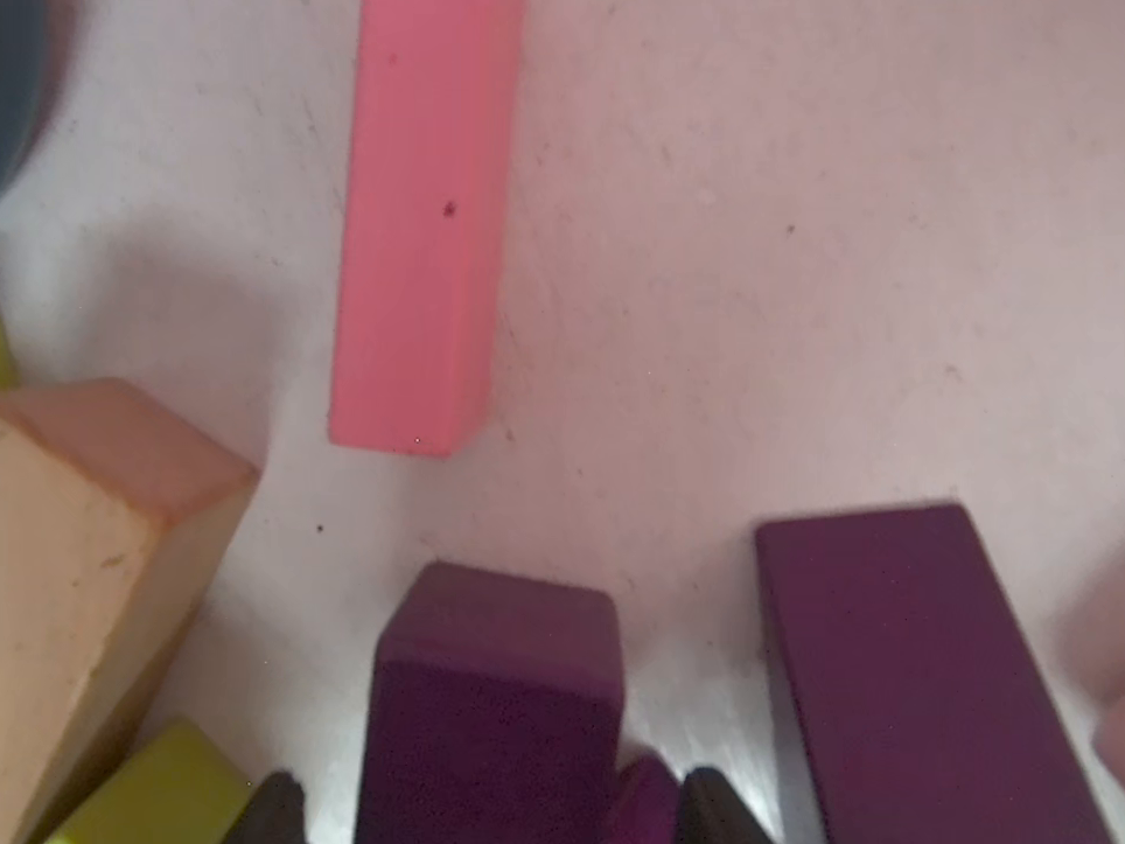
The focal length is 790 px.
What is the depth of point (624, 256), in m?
0.115
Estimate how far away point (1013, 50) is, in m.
0.106
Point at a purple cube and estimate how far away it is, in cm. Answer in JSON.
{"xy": [950, 829], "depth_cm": 8.7}
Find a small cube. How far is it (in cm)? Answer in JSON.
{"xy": [86, 503], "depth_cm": 9.7}
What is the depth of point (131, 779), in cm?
11.3
